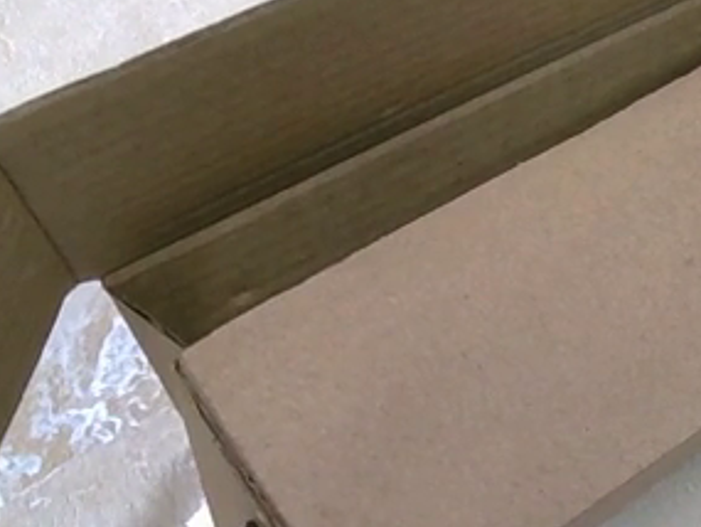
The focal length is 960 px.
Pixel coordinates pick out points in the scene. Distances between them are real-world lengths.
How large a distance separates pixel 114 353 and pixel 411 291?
0.376 feet

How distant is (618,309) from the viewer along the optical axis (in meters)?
0.139

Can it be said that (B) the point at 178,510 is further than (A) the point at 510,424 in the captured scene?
Yes

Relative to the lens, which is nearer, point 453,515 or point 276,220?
point 453,515

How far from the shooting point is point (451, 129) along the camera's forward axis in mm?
150

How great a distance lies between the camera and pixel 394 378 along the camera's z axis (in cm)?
13.2

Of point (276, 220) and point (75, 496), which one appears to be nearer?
point (276, 220)

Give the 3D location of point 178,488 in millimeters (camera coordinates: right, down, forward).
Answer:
(-39, 52, 221)

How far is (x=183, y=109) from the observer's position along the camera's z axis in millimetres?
120

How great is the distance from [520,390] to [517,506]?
16 mm

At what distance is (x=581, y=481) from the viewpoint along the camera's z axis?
0.419 ft

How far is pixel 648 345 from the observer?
0.137m

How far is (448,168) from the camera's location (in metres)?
0.156

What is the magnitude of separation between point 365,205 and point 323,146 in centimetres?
1.6

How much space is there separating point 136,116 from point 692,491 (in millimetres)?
172

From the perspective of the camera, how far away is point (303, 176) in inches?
5.70

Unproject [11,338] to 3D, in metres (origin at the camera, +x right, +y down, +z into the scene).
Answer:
(-0.045, 0.010, 0.131)

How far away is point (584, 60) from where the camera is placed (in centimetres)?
15.4

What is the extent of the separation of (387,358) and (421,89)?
0.039 metres

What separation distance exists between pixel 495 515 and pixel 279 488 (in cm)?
2.9

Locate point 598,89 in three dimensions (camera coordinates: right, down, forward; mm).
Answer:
(41, -29, 161)

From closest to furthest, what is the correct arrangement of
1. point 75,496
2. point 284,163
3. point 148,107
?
point 148,107 < point 284,163 < point 75,496

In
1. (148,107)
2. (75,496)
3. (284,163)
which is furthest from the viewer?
(75,496)
